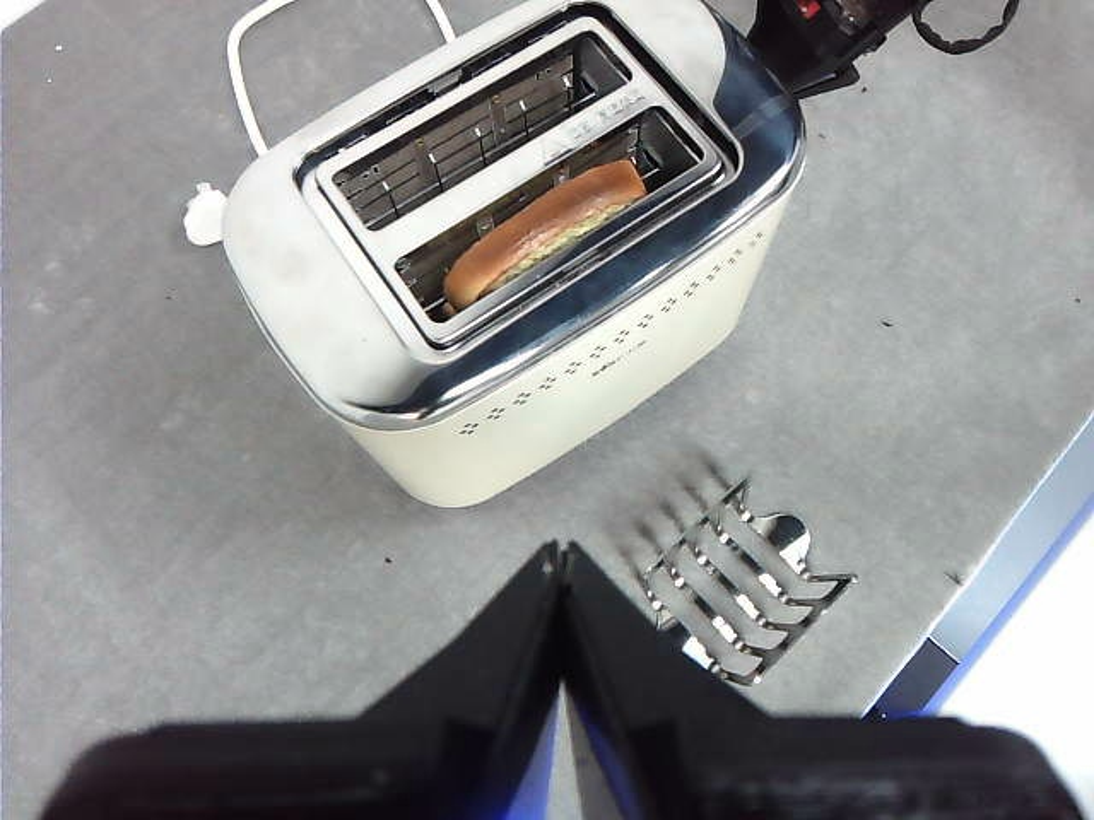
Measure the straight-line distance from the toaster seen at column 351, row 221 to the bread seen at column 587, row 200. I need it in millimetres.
101

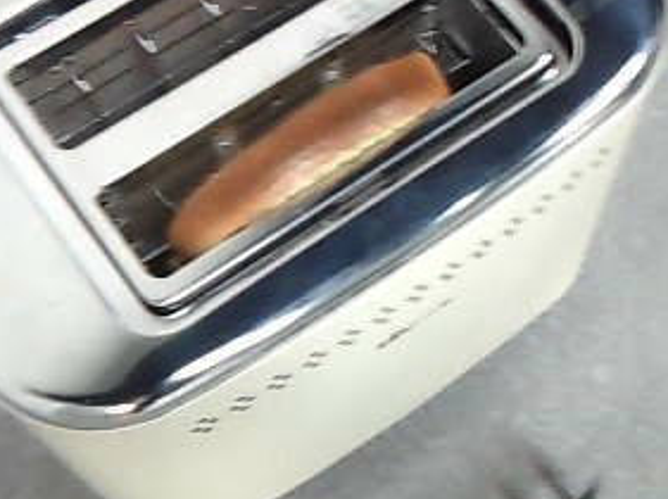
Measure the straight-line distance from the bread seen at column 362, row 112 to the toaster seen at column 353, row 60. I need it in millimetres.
39

